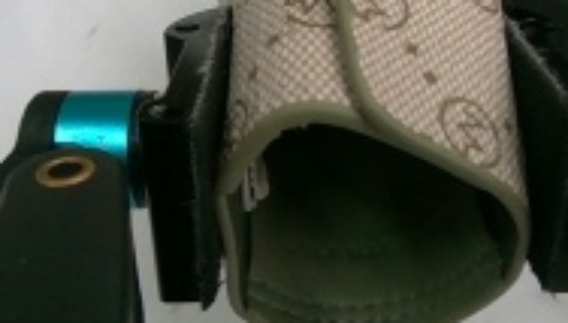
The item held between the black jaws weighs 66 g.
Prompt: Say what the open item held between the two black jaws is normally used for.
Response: It looks like a pouch or case, which is normally used for holding and protecting small belongings.

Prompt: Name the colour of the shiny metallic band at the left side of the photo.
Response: The shiny metallic band is turquoise blue.

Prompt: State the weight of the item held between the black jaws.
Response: The item held between the black jaws weighs 66 g.

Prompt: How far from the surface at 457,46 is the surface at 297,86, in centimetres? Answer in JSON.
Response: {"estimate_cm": 2}

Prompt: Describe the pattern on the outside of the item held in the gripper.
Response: It has a fine woven-look checked pattern with darker round emblems and small diamond shapes.

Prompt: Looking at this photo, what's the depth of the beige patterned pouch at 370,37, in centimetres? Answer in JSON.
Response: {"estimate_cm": 8}

